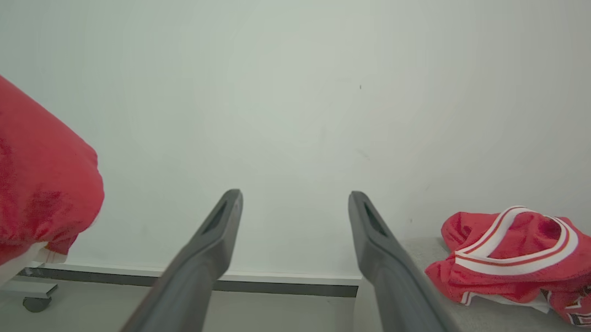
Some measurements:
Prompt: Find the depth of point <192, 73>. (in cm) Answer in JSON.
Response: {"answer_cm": 65.6}

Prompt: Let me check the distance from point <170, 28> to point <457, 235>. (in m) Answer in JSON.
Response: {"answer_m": 0.728}

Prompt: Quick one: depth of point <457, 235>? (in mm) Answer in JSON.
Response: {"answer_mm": 401}

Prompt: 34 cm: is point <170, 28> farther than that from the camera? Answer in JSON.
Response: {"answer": true}

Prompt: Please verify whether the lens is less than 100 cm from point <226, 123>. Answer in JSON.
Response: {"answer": true}

